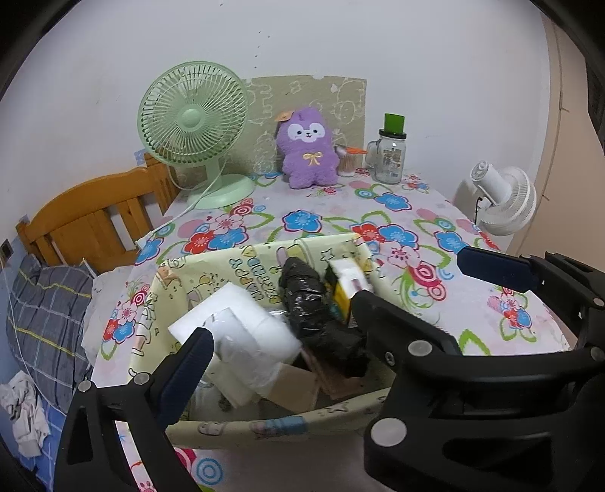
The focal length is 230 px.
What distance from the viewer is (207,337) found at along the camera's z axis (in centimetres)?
10.2

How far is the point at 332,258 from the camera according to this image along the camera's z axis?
0.735ft

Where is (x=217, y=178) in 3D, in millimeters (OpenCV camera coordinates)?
(-194, -193, 470)

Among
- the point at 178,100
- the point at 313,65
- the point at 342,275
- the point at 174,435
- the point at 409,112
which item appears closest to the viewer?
the point at 174,435

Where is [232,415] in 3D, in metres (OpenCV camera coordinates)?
(-0.065, 0.136, 0.170)

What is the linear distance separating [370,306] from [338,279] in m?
0.094

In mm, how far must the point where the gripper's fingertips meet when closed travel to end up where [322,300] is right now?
51

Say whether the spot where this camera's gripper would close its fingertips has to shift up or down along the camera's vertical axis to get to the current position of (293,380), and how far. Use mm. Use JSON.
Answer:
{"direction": "down", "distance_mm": 40}

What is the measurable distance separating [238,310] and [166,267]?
86mm

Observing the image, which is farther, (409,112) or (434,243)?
(409,112)

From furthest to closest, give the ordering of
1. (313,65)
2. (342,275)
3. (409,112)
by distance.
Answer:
(409,112), (313,65), (342,275)

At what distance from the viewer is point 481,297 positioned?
0.269 m

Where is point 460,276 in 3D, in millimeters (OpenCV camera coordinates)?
(242, 18, 304)

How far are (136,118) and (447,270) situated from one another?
816mm

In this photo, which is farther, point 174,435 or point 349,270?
point 349,270

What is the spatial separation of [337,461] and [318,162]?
54.4cm

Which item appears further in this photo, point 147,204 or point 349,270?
point 147,204

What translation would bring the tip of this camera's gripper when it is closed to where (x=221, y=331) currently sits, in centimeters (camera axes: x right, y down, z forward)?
(-5.5, 1.0, 1.2)

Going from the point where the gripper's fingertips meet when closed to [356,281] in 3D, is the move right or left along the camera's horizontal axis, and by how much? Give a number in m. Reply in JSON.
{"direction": "right", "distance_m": 0.039}

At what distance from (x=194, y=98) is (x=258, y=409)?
0.459 meters

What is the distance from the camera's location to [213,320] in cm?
14.6

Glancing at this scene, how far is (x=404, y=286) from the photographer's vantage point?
0.966 feet

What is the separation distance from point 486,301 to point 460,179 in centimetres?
70.4

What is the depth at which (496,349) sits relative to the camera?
206 mm

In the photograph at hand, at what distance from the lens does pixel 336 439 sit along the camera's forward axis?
0.529 feet

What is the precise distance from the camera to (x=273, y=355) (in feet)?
0.508

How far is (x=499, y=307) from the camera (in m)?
0.251
